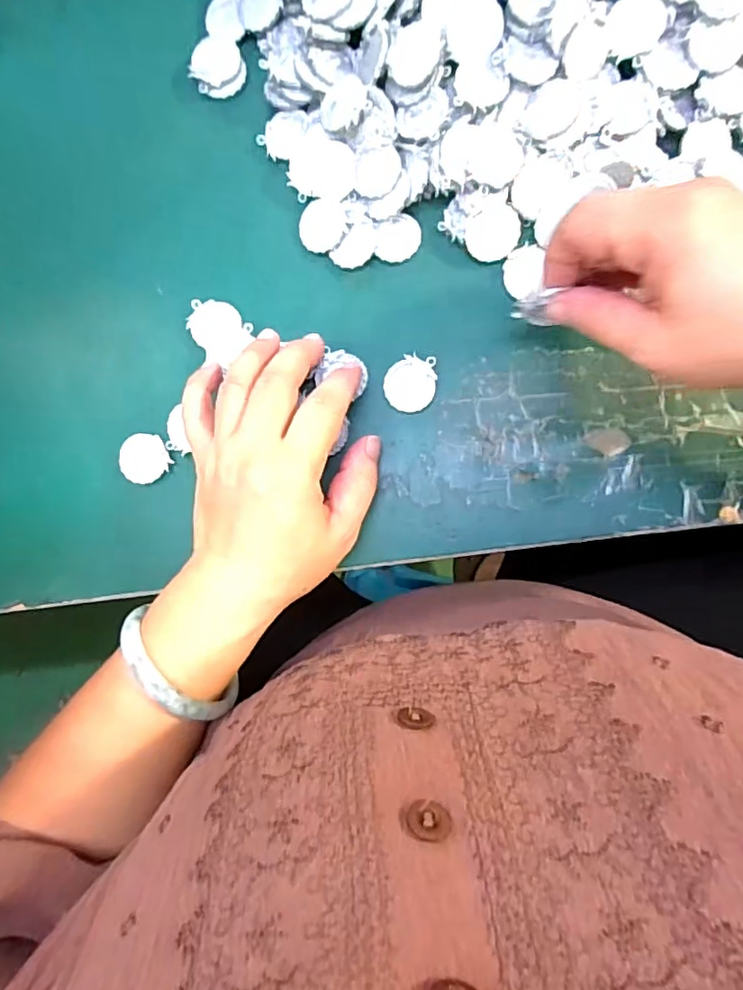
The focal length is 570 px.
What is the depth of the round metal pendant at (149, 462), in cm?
32.0
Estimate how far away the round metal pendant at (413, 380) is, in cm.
30.5
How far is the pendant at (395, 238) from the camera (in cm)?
31.2
